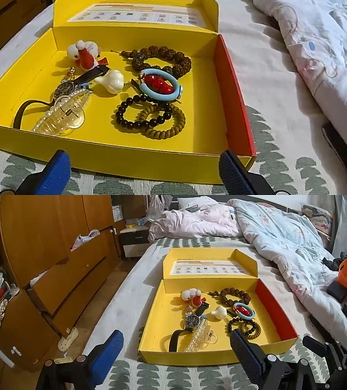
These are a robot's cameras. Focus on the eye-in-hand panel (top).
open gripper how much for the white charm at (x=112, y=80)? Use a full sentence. The width across the white charm at (x=112, y=80) works out to 3.1 centimetres.
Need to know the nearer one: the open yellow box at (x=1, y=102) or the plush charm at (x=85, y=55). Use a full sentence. Weighing the open yellow box at (x=1, y=102) against the plush charm at (x=85, y=55) for camera distance, the nearer is the open yellow box.
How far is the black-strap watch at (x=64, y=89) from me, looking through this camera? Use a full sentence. Looking through the camera, the black-strap watch at (x=64, y=89) is about 30.2 centimetres away.
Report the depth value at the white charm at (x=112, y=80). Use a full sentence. The distance between the lens and the white charm at (x=112, y=80) is 28.8 centimetres.
